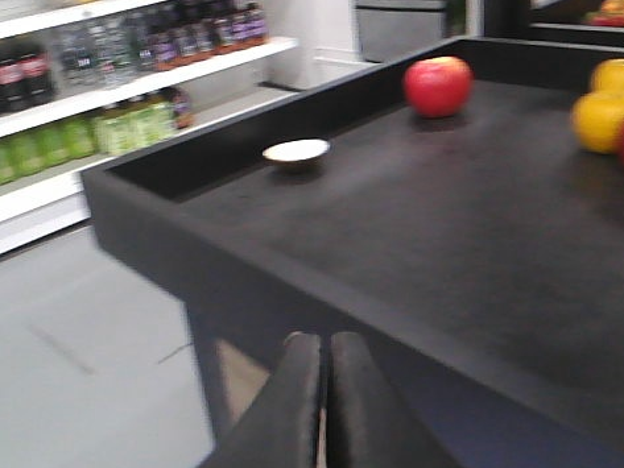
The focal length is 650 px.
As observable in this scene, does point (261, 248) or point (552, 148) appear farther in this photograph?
point (552, 148)

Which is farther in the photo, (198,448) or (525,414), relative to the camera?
(198,448)

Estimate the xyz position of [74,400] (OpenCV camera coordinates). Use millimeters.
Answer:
(-578, 405, 1625)

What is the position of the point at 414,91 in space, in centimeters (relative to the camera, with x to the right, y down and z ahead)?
(15.5, -21.6, 98.3)

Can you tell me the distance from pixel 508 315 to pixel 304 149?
1.387ft

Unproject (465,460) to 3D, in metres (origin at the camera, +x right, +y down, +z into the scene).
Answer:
(0.100, 0.149, 0.431)

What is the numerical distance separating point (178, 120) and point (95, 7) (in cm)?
57.1

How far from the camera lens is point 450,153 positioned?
877 mm

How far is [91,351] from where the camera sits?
1793mm

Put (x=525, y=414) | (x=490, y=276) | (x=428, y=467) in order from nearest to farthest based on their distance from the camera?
1. (x=428, y=467)
2. (x=525, y=414)
3. (x=490, y=276)

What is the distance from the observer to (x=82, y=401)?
5.303 ft

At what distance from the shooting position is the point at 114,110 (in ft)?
8.579

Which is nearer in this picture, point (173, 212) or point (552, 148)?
point (173, 212)

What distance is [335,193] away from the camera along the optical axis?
2.657 feet

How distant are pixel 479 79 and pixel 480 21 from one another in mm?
109

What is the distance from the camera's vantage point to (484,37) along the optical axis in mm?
1132

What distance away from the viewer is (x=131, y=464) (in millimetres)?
1412

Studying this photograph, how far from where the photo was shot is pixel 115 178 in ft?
2.460

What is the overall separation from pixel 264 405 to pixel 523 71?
1.102m

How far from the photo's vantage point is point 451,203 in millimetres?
743

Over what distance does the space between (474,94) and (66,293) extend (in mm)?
1502

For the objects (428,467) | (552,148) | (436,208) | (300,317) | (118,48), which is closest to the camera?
(428,467)

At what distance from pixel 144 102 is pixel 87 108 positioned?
267 millimetres
